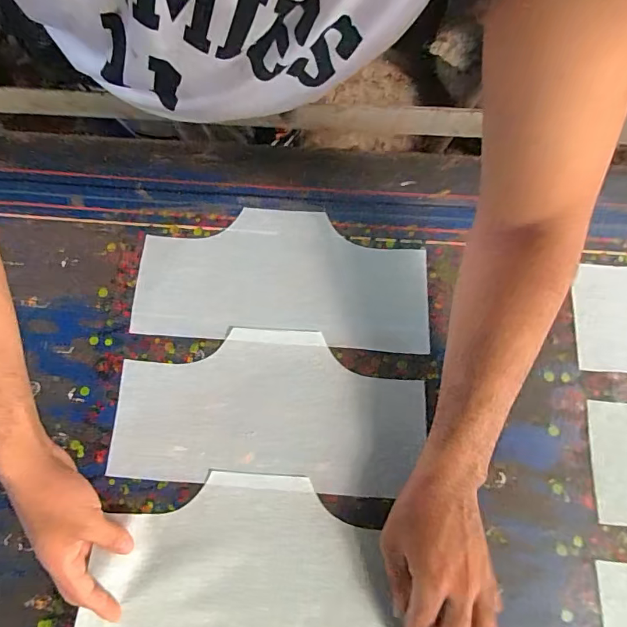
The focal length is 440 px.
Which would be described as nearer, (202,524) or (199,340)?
(202,524)

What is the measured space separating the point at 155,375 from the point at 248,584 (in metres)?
0.229

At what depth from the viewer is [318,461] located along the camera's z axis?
1.452 feet

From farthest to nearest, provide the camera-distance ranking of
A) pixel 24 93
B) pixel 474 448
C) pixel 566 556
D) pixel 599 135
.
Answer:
pixel 24 93, pixel 566 556, pixel 474 448, pixel 599 135

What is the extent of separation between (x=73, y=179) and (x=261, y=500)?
1.445 feet

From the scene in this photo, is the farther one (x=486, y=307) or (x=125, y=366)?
(x=125, y=366)

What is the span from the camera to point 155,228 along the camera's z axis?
0.502m

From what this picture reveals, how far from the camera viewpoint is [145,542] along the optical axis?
0.394 metres

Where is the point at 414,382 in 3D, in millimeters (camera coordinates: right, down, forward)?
(101, 74, 470)

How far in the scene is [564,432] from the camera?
0.475 meters

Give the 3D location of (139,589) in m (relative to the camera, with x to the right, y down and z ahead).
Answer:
(-0.165, 0.261, 0.381)

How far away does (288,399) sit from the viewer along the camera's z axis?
46.2 centimetres

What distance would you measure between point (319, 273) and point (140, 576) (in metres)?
0.362

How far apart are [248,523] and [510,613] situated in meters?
0.257

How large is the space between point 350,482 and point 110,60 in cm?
45.4

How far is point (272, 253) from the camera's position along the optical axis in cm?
51.6

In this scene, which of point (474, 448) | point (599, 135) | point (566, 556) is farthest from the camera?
point (566, 556)

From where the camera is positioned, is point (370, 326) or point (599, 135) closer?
point (599, 135)

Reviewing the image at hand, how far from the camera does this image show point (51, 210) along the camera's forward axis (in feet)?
1.604

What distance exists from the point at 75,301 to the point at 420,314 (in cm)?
38.4

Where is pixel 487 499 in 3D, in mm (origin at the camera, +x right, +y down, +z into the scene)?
(169, 187, 451)

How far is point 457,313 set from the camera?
0.418 metres

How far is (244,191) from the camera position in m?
0.542
